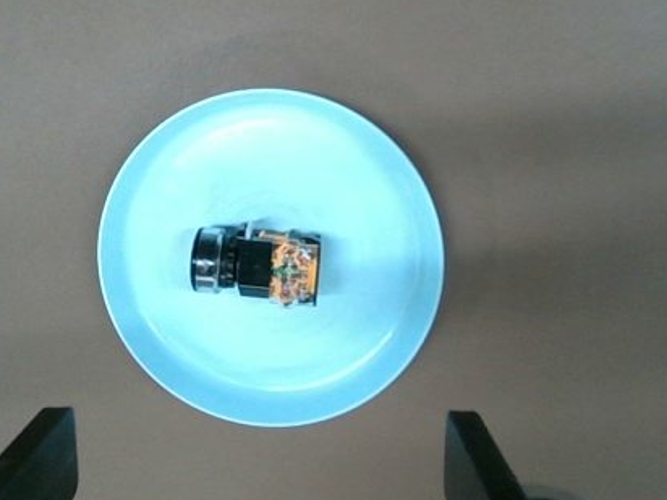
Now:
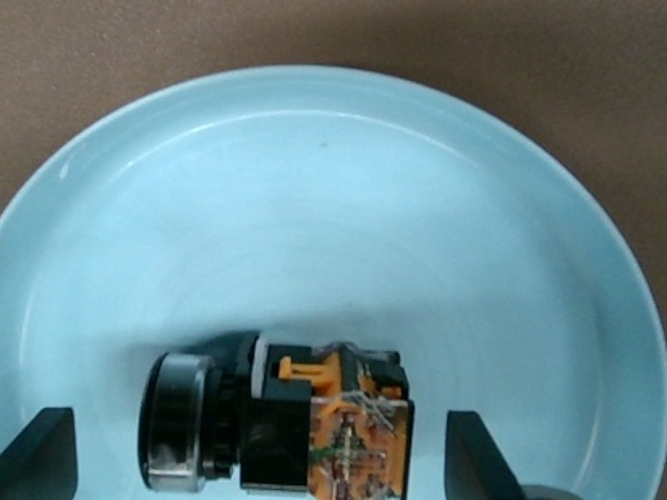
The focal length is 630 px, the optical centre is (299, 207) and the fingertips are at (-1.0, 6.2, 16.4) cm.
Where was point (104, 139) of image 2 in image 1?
[179, 123]
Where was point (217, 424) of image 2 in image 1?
[228, 254]
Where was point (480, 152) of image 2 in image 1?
[358, 135]
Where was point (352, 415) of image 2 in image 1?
[292, 252]
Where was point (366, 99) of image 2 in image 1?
[305, 106]
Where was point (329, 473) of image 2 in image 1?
[280, 281]
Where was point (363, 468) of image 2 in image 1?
[296, 279]
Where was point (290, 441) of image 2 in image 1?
[262, 262]
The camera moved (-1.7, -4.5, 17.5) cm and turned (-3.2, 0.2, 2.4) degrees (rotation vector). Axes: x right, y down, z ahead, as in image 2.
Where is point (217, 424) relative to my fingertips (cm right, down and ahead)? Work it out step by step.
Same point in image 1: (228, 254)
Lens distortion: small
With the camera's turn undone = (228, 254) rotated by (3.2, -0.2, -2.4) degrees = (227, 222)
Parallax in y = 222 - 424 = -202 px
Pixels from centre = 222 - 207 = 15 px
Depth = (focal length * move down - pixels from centre * move ahead) / parallax = (630 * (-4.5) - 15 * 17.5) / (-202) = (-2835 - 262.5) / (-202) = -3097.5 / (-202) = 15.3 cm
Right of the camera = (x - centre x) * depth / focal length = (217 - 299) * 15.3 / 630 = -2.0 cm
Down from the camera = (y - centre y) * depth / focal length = (424 - 207) * 15.3 / 630 = 5.3 cm
From the fingertips = (right, down, depth) - fingertips = (-2.0, 5.3, 15.3) - (-1.0, 6.2, 16.4) = (-1.0, -0.9, -1.1) cm
Would closing now pinch that exact spot? maybe
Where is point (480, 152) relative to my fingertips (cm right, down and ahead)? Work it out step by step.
Same point in image 1: (358, 135)
Lens distortion: small
With the camera's turn undone = (358, 135) rotated by (3.2, -0.2, -2.4) degrees = (352, 97)
Parallax in x = 352 - 480 = -128 px
Pixels from centre = 352 - 299 = 53 px
Depth = (focal length * move right - pixels from centre * move ahead) / parallax = (630 * (-1.7) - 53 * 17.5) / (-128) = (-1071 - 927.5) / (-128) = -1998.5 / (-128) = 15.6 cm
Right of the camera = (x - centre x) * depth / focal length = (480 - 299) * 15.6 / 630 = 4.5 cm
Down from the camera = (y - centre y) * depth / focal length = (152 - 207) * 15.6 / 630 = -1.4 cm
From the fingertips = (right, down, depth) - fingertips = (4.5, -1.4, 15.6) - (-1.0, 6.2, 16.4) = (5.5, -7.6, -0.8) cm
Would closing now pinch that exact spot? no
